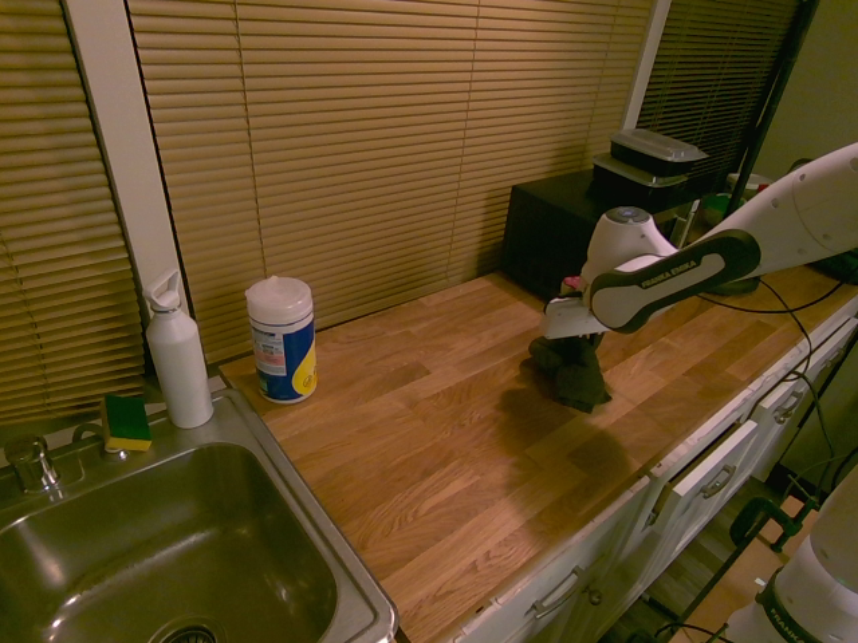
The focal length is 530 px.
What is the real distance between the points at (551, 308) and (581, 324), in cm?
7.1
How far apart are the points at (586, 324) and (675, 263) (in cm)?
30.2
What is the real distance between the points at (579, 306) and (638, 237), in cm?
17.0
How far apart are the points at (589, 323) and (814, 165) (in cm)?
44.9
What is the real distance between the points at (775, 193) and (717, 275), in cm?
10.9
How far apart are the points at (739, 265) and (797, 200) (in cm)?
9.0
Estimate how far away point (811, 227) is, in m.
0.584
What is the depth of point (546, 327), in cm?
96.7
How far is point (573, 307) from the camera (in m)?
0.942
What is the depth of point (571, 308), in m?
0.942
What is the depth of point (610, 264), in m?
0.860
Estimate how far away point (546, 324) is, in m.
0.966
